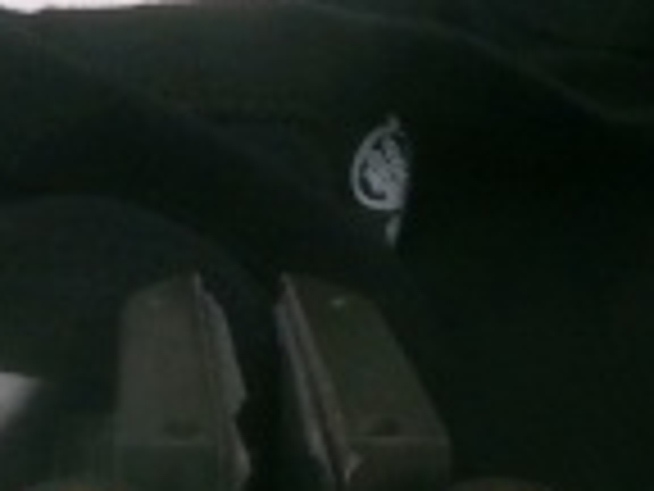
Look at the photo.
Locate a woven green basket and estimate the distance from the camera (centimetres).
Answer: I'd need a view that shows the woven green basket, and this one doesn't.
